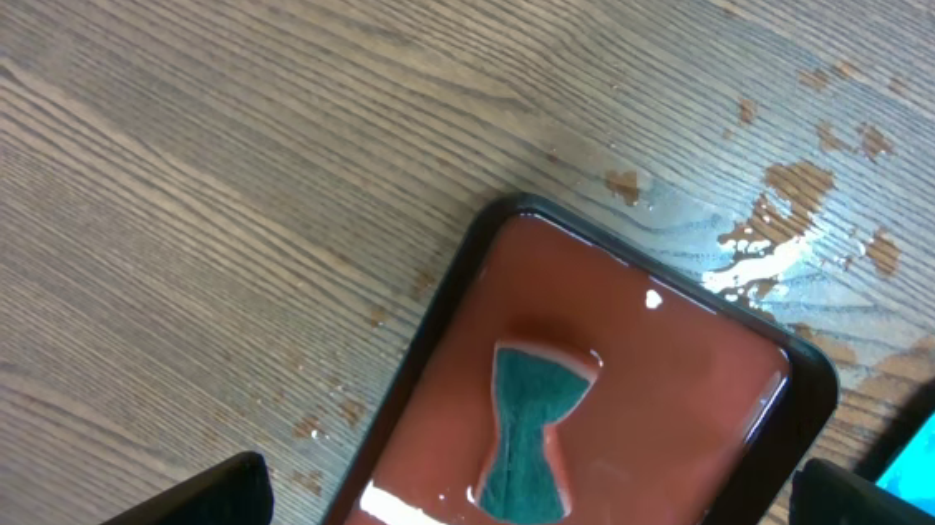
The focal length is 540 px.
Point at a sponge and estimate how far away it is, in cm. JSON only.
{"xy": [542, 373], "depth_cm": 26.3}
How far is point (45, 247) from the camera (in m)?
0.312
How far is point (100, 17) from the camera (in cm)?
29.4
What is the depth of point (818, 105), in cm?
26.7
